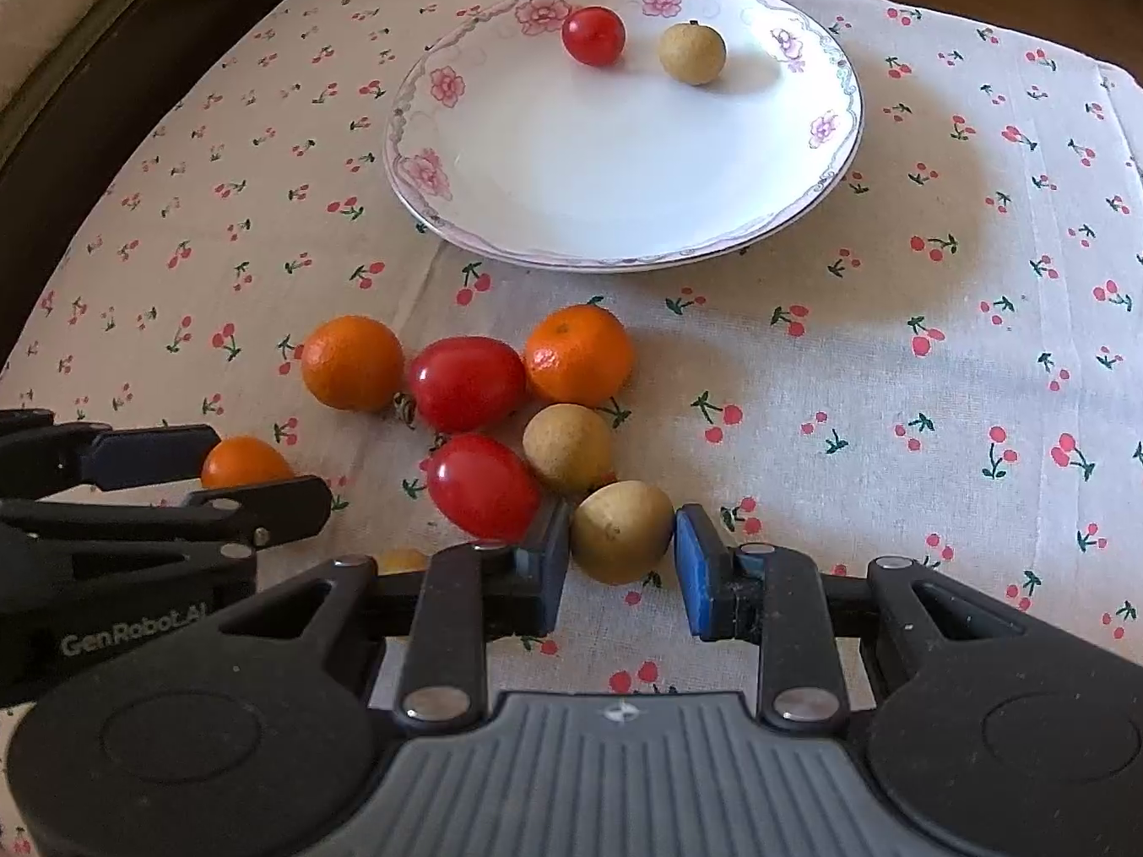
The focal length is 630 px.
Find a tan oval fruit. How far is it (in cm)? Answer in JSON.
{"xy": [621, 530], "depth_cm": 13.8}
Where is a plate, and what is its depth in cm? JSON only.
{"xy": [615, 191], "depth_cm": 23.4}
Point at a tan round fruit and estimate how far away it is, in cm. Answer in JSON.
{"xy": [691, 53], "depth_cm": 24.1}
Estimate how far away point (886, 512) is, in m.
0.176
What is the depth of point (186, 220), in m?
0.260
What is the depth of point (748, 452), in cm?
19.0
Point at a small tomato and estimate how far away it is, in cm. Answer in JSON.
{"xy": [592, 36], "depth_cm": 25.4}
